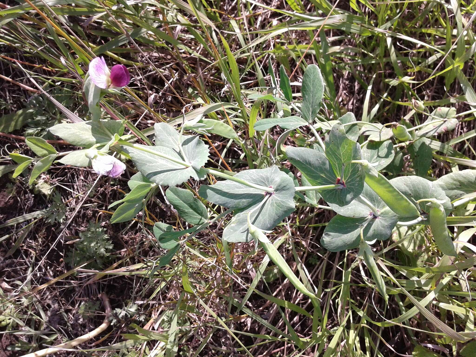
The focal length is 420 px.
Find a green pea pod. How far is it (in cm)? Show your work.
Position in the image: (277, 258)
Opposite edges: (248, 217), (311, 297)
Span in the image = sqrt((311 - 248)**2 + (297 - 217)**2) = 102 px
Actual span ~ 6.4 cm
Distance = focal length * actual span / span in the image = 420 * 6.4 / 102 = 26.4 cm
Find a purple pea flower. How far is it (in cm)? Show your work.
Position in the image: (108, 75)
Opposite edges: (89, 68), (128, 81)
Span in the image = sqrt((128 - 89)**2 + (81 - 68)**2) = 41 px
Actual span ~ 2.7 cm
Distance = focal length * actual span / span in the image = 420 * 2.7 / 41 = 27.7 cm
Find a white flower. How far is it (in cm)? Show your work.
Position in the image: (108, 165)
Opposite edges: (91, 161), (123, 170)
Span in the image = sqrt((123 - 91)**2 + (170 - 161)**2) = 33 px
Actual span ~ 2.1 cm
Distance = focal length * actual span / span in the image = 420 * 2.1 / 33 = 26.7 cm
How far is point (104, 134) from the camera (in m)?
0.286
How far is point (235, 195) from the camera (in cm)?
30.5
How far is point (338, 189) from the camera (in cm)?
30.1
